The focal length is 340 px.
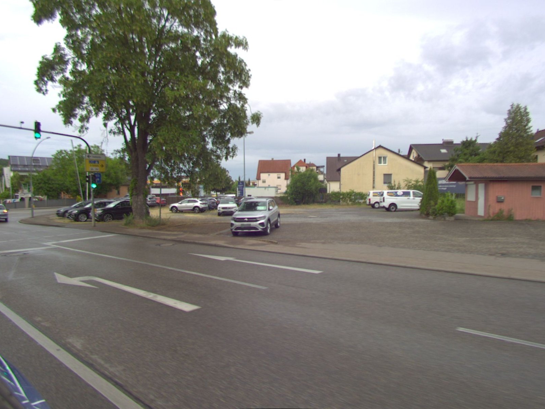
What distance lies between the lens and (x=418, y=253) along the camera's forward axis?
9452 millimetres

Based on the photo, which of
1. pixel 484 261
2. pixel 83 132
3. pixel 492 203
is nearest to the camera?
pixel 484 261

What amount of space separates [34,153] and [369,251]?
181 feet

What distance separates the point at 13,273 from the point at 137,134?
13123 mm

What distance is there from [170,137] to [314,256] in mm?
10647

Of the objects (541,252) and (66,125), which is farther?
(66,125)

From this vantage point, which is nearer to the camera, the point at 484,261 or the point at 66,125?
the point at 484,261

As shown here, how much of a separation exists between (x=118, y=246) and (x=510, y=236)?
14.6 metres

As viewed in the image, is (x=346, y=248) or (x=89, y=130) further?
(x=89, y=130)

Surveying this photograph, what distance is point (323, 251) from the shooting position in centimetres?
1020

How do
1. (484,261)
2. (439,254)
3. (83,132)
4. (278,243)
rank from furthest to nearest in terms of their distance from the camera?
(83,132) > (278,243) > (439,254) > (484,261)

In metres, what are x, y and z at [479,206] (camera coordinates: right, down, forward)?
(12.94, 0.10, 20.91)

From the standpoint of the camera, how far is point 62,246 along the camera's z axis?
12978 mm

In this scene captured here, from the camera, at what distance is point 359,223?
19.5 metres

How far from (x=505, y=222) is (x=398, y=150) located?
40.9 m

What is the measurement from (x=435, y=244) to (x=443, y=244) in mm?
241

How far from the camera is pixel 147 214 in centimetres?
2112

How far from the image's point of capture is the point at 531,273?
6.29 metres

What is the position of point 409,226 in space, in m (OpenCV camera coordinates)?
(6.96, 1.11, 17.16)

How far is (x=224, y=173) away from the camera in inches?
786

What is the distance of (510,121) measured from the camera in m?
44.6

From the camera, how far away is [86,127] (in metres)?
22.2

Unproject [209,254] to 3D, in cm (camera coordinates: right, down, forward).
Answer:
(-189, 145, 1026)
